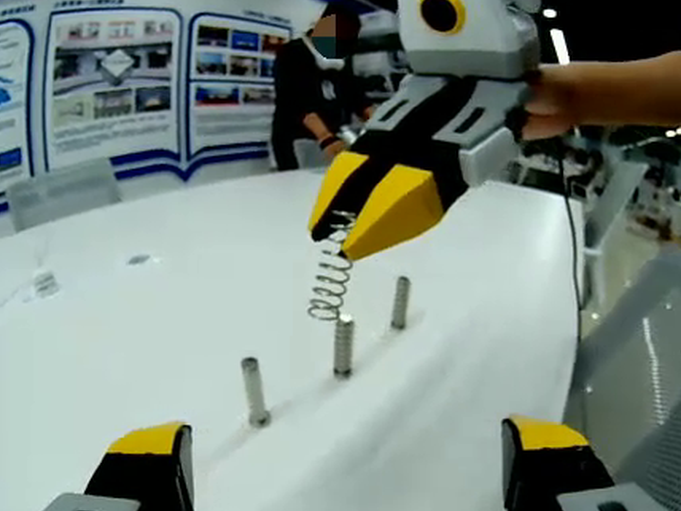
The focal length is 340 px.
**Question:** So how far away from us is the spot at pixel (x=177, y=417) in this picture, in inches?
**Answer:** Maybe 8.6 inches.

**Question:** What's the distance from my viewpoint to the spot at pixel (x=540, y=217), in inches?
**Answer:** 35.2 inches from the camera.

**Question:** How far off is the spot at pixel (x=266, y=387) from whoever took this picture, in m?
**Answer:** It's roughly 0.262 metres from the lens.

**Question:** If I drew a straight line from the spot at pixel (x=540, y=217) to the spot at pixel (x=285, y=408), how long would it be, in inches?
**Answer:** ~37.4 inches

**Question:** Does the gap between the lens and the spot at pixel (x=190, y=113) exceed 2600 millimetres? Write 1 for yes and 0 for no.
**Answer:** 0

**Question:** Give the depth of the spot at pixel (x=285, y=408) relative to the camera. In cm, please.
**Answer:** The depth is 24.3 centimetres.

